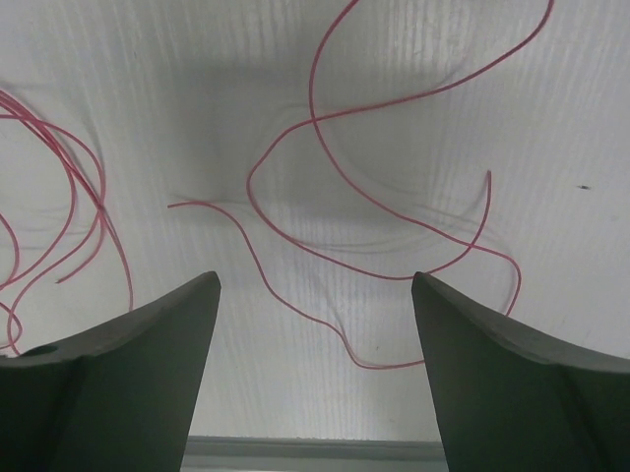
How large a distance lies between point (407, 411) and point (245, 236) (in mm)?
150

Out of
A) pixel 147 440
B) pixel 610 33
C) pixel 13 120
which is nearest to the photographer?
pixel 147 440

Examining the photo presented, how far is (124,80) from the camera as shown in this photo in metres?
0.14

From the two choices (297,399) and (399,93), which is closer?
(399,93)

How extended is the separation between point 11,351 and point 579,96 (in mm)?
306

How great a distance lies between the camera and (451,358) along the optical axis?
0.352 ft

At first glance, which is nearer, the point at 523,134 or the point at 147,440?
the point at 147,440

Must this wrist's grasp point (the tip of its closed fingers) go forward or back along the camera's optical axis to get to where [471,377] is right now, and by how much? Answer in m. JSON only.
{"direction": "back", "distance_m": 0.055}

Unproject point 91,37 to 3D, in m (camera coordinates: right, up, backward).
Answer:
(-0.079, 0.072, -0.134)

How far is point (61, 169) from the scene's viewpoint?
0.16 m

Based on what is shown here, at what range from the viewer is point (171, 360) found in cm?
10.3

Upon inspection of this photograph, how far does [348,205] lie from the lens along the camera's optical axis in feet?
0.54

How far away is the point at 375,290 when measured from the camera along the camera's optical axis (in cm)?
18.6

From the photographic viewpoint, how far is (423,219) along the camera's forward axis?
0.544ft

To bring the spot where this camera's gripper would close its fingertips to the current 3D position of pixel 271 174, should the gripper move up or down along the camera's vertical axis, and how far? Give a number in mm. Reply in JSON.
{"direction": "up", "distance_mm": 45}

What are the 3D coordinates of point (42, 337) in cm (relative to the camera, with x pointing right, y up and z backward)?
(-15.3, -5.4, -21.2)

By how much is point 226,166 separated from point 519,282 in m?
0.14

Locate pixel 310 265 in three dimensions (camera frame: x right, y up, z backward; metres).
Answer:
(-0.003, -0.012, -0.180)

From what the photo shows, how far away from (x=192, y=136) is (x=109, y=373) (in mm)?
103

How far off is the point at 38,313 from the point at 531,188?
0.25m

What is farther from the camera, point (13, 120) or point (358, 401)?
point (358, 401)

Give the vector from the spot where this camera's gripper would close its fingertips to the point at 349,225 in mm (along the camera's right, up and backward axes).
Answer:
(16, 24, -19)

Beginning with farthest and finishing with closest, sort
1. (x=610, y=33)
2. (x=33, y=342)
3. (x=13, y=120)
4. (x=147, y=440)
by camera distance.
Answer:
(x=33, y=342), (x=13, y=120), (x=610, y=33), (x=147, y=440)

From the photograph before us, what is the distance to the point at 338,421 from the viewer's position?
0.791ft

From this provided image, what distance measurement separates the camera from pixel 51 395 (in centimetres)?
5.8

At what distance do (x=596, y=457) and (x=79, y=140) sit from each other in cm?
18.2

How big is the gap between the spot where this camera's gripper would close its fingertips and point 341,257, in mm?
32
